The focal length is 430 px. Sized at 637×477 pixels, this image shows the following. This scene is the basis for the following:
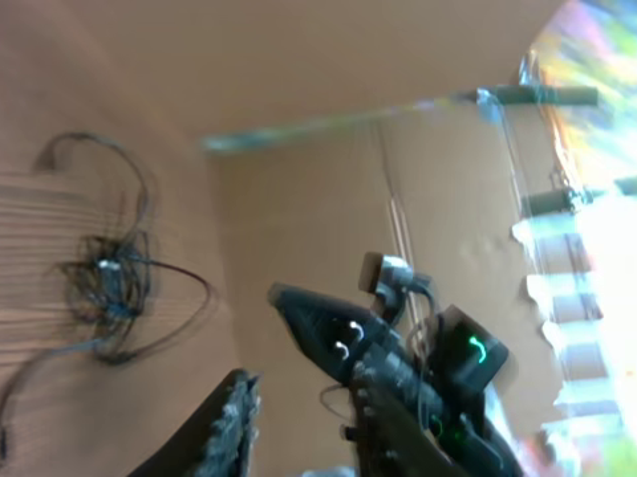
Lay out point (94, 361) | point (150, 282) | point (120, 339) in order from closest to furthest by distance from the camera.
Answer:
point (94, 361) → point (120, 339) → point (150, 282)

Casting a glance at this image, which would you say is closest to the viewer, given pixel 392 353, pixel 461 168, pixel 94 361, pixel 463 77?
pixel 392 353

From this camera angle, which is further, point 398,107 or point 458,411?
point 398,107

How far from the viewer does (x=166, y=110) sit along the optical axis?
834 mm

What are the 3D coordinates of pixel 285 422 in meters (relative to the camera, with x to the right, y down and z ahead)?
(-0.079, 0.440, 1.026)

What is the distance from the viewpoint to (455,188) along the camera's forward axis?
1.065 meters

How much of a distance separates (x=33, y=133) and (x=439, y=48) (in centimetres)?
73.3

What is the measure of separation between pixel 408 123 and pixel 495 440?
2.722 ft

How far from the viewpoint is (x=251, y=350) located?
104.0 centimetres

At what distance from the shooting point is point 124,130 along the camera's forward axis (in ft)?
2.045

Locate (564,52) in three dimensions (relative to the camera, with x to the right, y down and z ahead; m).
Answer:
(0.616, -0.467, 1.087)

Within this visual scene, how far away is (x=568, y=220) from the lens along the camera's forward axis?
104.8 centimetres

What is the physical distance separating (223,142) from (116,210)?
572 mm

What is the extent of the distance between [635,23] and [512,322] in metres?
0.809

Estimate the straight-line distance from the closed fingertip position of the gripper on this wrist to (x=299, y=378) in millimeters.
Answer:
985

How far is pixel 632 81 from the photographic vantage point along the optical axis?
1.075 meters

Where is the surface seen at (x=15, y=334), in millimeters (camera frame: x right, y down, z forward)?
(-244, 77, 337)

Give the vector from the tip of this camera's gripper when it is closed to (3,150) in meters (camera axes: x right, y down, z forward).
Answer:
(-0.270, -0.111, 0.269)

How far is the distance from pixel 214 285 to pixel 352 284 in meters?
0.328

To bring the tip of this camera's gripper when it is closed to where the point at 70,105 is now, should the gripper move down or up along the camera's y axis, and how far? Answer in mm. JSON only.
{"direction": "up", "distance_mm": 188}

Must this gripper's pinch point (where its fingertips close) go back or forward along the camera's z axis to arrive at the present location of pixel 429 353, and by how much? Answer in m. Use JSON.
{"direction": "forward", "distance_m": 0.331}

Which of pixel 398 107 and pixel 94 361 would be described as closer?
pixel 94 361

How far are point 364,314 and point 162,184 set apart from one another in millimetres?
499

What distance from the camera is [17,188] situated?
372mm

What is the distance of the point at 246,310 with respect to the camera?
1.049 meters

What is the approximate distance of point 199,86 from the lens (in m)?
0.803

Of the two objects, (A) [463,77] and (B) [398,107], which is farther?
(B) [398,107]
